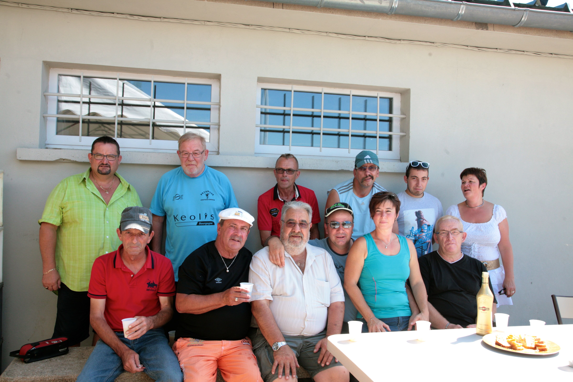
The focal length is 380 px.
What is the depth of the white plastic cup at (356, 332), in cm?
195.1
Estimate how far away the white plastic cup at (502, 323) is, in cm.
215.0
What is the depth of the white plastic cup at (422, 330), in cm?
197.0
